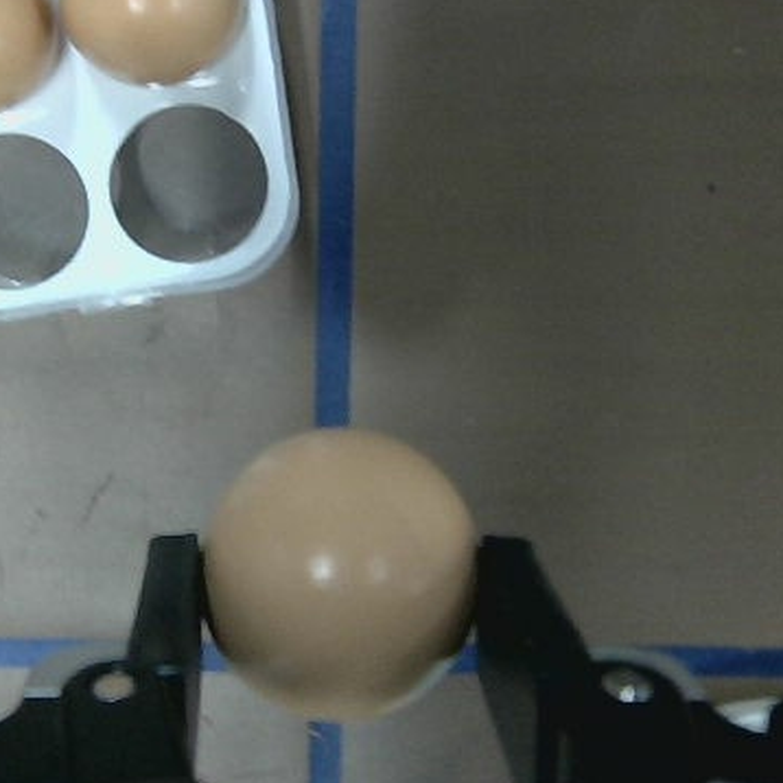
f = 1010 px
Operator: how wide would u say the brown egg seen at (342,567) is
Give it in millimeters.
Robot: 37
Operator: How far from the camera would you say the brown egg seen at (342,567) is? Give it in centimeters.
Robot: 13.1
